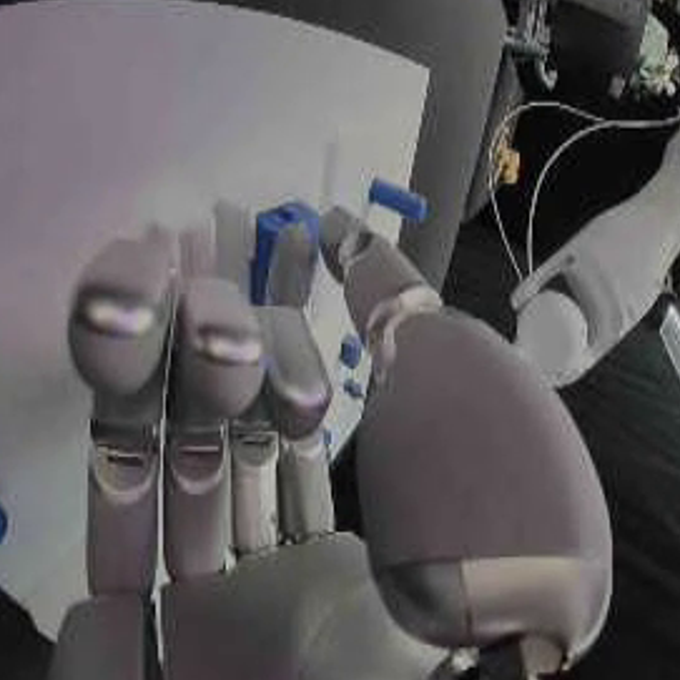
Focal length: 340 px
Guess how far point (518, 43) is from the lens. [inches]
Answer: about 33.6 in
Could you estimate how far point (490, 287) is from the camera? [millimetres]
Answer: about 1880 mm
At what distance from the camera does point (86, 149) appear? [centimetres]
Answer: about 8.0 cm
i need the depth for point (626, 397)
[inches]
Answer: about 55.4 in
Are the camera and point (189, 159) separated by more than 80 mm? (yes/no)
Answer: yes
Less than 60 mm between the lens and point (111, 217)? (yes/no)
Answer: no
